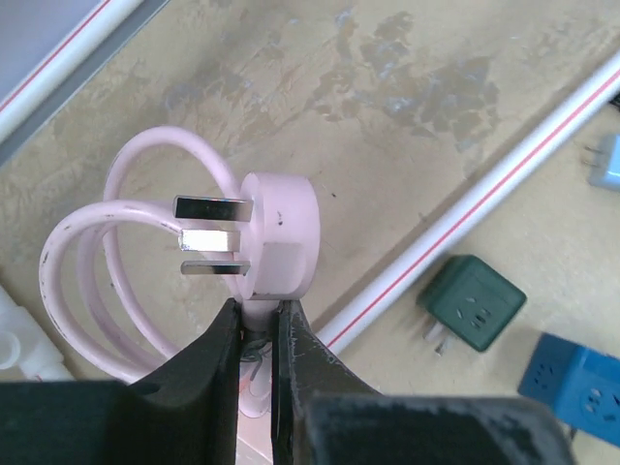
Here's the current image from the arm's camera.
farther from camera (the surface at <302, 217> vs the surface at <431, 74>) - the surface at <431, 74>
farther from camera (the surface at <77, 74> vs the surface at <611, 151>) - the surface at <77, 74>
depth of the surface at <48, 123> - 16 inches
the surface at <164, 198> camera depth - 16 inches
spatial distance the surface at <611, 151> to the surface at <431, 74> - 6 inches
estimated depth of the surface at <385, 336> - 15 inches
